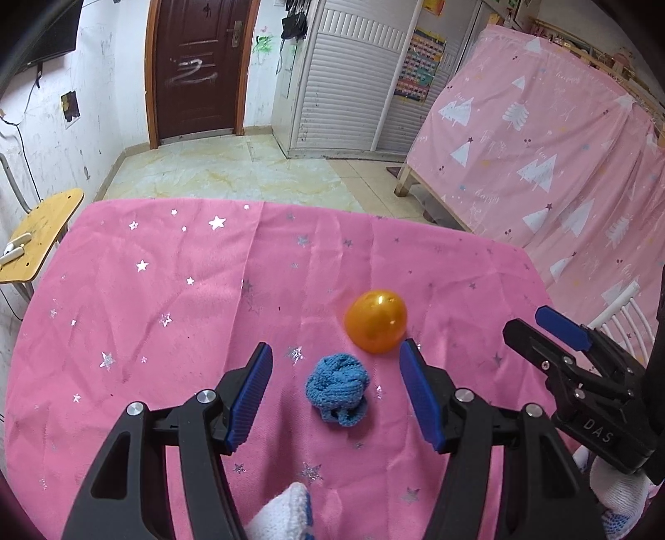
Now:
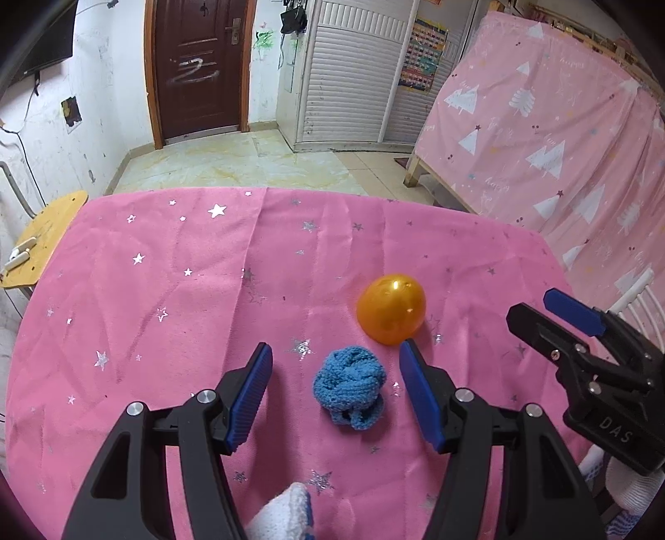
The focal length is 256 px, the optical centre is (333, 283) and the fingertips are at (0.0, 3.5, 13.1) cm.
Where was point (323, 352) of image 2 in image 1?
[314, 358]
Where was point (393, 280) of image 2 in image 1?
[379, 295]
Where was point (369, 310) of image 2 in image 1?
[356, 321]
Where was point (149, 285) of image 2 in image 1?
[153, 292]
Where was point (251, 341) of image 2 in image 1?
[250, 345]
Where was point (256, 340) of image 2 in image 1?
[256, 342]
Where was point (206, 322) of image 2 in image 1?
[208, 328]
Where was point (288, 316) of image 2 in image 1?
[283, 324]
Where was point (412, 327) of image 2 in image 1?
[394, 337]
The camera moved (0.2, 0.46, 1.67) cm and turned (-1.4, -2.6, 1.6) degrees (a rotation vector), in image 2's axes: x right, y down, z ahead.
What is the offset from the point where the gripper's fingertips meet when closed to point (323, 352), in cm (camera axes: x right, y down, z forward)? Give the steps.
Same point in image 1: (314, 358)
Lens distortion: small
Without the rotation = (314, 358) rotated by (1.4, 2.6, -1.6) degrees = (328, 351)
Shift in x = 328 - 323 = 5 px, too small to triangulate
Estimated depth: about 13.5 cm
Right of the camera: about -0.6 cm
Down from the camera: about 3.8 cm
Offset = (right, down, depth) - fingertips = (-0.6, 3.8, 13.5) - (0.0, 3.5, 13.1) = (-0.6, 0.3, 0.4) cm
Between the fingers? yes
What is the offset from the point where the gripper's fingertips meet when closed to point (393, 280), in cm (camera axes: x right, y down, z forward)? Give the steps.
Same point in image 1: (379, 295)
Lens distortion: small
Without the rotation = (379, 295) rotated by (1.4, 2.6, -1.6) degrees = (391, 287)
Shift in y = 287 - 280 = 7 px, too small to triangulate
Estimated depth: about 14.0 cm
Right of the camera = (x - centre x) * depth / focal length = (393 - 333) * 14.0 / 256 = 3.3 cm
Down from the camera = (y - centre y) * depth / focal length = (280 - 283) * 14.0 / 256 = -0.2 cm
Offset = (right, down, depth) - fingertips = (3.3, -0.2, 14.0) - (0.0, 3.5, 13.1) = (3.3, -3.7, 0.9) cm
Between the fingers? no
